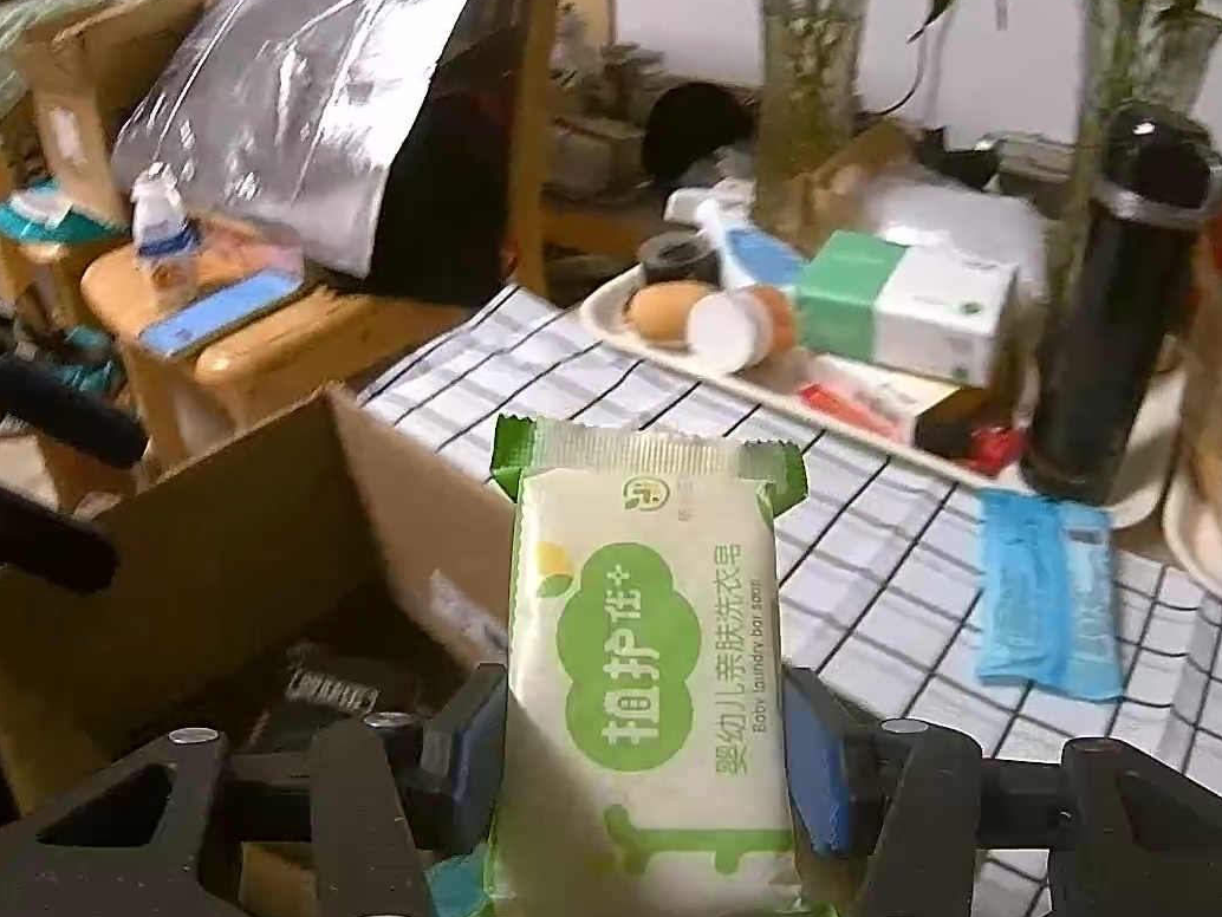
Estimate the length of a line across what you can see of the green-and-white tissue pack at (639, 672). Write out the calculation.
Real size: about 3.9 cm
Opposite edges: (509, 671), (780, 674)
Size in the image = sqrt((780 - 509)^2 + (674 - 671)^2) = 271 px
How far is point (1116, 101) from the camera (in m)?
0.478
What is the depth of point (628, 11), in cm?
130.7
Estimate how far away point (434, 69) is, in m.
0.695
